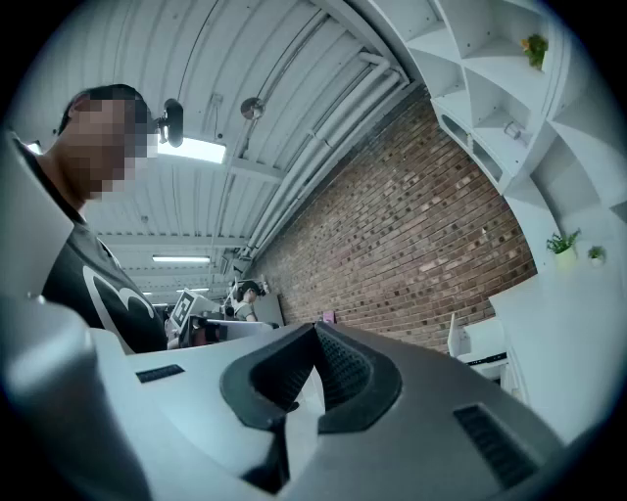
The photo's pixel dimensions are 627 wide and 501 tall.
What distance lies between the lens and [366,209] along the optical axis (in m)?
1.380

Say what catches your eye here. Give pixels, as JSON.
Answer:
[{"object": "drawer", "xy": [477, 341]}]

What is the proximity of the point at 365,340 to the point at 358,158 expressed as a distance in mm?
1790

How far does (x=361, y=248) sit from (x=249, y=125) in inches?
70.14

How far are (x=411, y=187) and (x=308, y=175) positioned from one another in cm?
116.7

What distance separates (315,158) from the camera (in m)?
1.509

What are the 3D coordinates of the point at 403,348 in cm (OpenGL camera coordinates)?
(4.6, -5.2, -6.1)

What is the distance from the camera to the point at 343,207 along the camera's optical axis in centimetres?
160.5

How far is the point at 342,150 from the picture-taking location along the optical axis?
58.92 inches

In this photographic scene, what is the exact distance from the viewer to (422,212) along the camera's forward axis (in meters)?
0.990

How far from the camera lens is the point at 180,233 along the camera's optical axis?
242.1 centimetres

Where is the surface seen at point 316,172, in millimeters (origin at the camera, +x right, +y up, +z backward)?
(37, 960, -1726)

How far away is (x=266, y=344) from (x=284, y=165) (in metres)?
2.279

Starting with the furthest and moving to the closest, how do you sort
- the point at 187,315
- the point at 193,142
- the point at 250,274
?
the point at 250,274, the point at 193,142, the point at 187,315

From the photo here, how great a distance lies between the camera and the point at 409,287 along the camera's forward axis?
1064 millimetres

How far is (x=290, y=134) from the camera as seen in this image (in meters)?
1.528

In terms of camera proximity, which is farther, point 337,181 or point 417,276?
point 337,181

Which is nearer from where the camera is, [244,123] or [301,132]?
[244,123]
